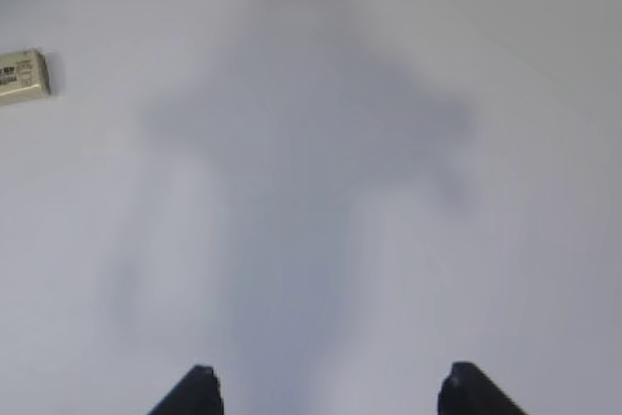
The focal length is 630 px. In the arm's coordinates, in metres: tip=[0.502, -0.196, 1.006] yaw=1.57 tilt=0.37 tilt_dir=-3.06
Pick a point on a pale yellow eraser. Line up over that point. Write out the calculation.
Pale yellow eraser: at (14, 76)
Spot straight below the gripper: (330, 273)
Error right in the image ~ -0.161 m
Error up in the image ~ 0.102 m
Image right, in the arm's axes = (cos(yaw), sin(yaw)) = (cos(1.57), sin(1.57)) = (0.001, 1.000)
Image up, in the arm's axes = (-sin(yaw), cos(yaw)) = (-1.000, 0.001)
Move = error right * image right + error up * image up = -0.161 * (0.001, 1.000) + 0.102 * (-1.000, 0.001) = (-0.102, -0.161) m
Target = tip + move = (0.502, -0.196) + (-0.102, -0.161) = (0.400, -0.357) m
Length of the move = sqrt((-0.102)**2 + (-0.161)**2) = 0.191 m
Lined up before moving (within 0.02 m)? 0.191 >= 0.02, so no
